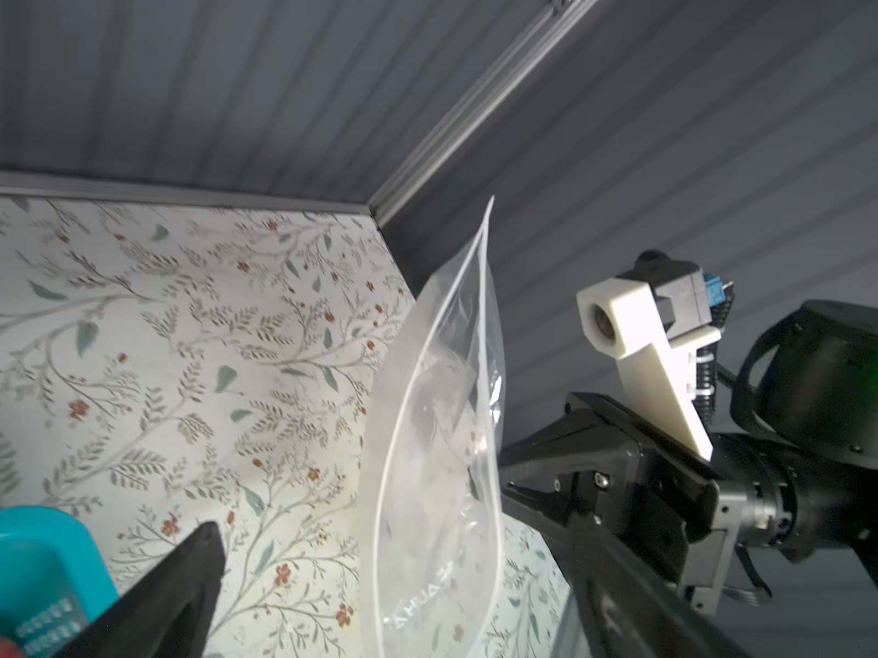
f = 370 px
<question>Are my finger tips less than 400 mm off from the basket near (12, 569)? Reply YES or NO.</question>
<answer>YES</answer>
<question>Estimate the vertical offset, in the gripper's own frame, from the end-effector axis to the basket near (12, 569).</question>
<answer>down 98 mm</answer>
